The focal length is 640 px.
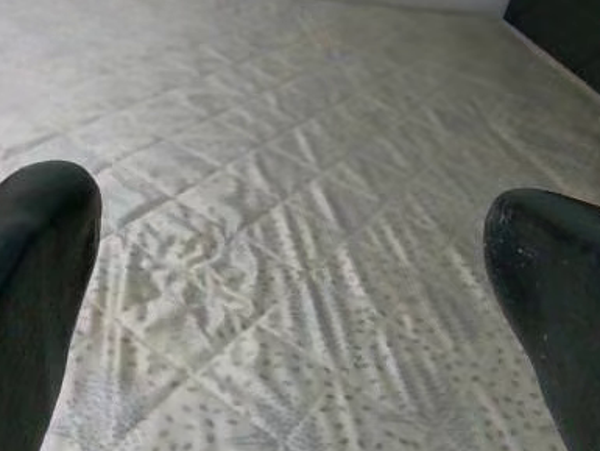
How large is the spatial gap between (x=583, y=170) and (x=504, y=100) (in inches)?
8.88

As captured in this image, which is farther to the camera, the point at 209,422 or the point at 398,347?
the point at 398,347

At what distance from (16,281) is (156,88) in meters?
0.931

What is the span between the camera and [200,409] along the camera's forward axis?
55.0cm

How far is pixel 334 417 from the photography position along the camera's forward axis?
0.578 meters

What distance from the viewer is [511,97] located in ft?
4.066

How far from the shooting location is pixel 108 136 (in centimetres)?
82.5

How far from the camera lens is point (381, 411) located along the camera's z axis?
1.952 feet

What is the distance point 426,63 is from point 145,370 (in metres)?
0.932

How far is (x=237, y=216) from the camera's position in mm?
760

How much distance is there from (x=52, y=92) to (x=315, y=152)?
1.281ft

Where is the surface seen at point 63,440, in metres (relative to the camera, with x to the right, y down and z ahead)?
(-0.186, 0.168, 0.499)

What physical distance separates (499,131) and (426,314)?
1.698 feet

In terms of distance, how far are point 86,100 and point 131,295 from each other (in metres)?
0.382

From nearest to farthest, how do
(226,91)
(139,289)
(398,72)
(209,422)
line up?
(209,422) < (139,289) < (226,91) < (398,72)

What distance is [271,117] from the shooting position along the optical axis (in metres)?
0.964

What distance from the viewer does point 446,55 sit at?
133.5 centimetres

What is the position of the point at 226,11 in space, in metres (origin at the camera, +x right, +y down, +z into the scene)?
(-0.150, -0.435, 1.256)

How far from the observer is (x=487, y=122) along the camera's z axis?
3.691ft

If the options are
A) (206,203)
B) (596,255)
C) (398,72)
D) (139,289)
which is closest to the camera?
(596,255)

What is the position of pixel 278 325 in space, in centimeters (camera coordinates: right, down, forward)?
(-2.3, 9.9, 64.5)

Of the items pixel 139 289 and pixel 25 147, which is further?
pixel 25 147

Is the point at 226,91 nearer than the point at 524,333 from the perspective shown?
No
